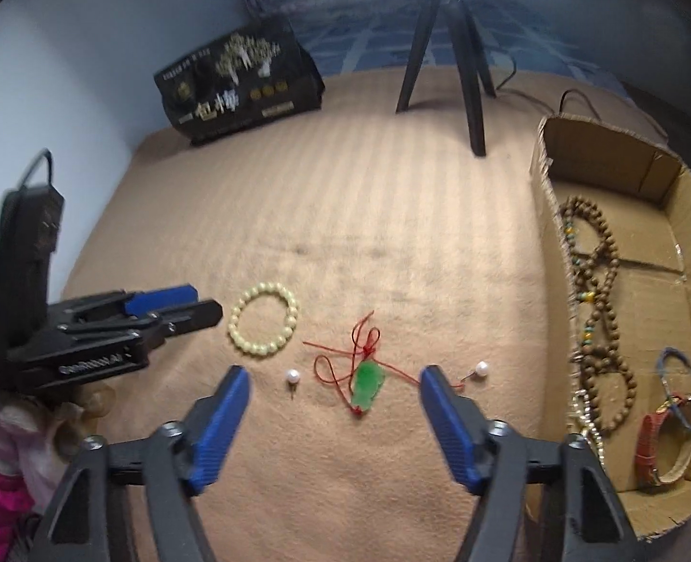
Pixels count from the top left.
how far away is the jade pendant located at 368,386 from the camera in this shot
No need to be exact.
Roughly 168 mm from the viewpoint.

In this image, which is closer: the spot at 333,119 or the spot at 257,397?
The spot at 257,397 is nearer.

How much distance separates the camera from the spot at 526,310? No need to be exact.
163 mm, roughly.

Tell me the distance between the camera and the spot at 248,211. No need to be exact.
280 mm from the camera.

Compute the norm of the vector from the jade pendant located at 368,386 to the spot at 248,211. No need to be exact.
They're about 206 mm apart.

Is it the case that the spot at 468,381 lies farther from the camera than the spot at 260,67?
no

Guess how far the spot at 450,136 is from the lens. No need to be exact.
I'd estimate 260 mm.

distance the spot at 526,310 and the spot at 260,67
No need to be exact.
About 397 mm apart.

